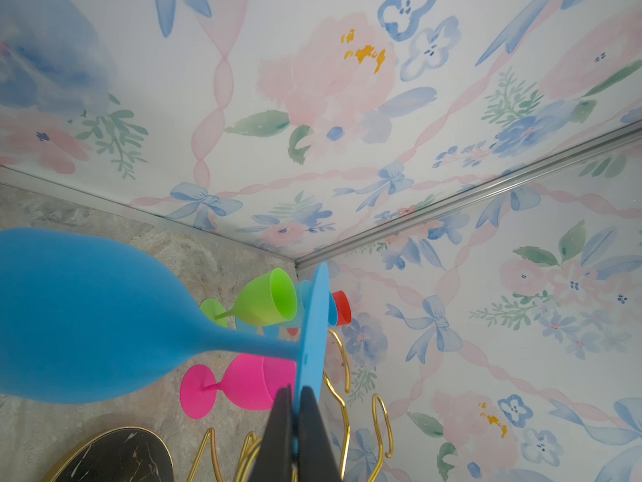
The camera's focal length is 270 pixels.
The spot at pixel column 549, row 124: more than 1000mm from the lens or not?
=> no
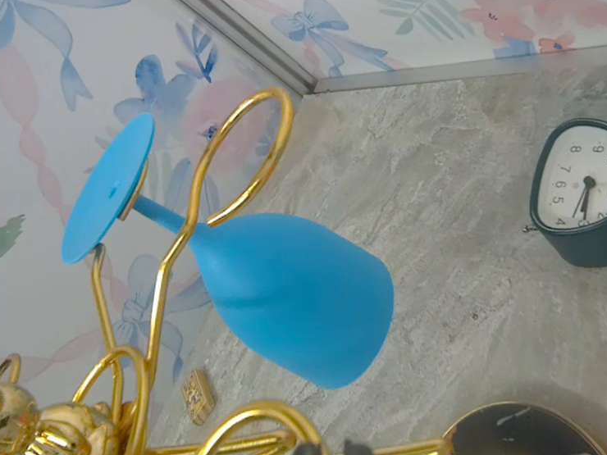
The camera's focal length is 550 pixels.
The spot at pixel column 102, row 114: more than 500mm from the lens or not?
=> yes
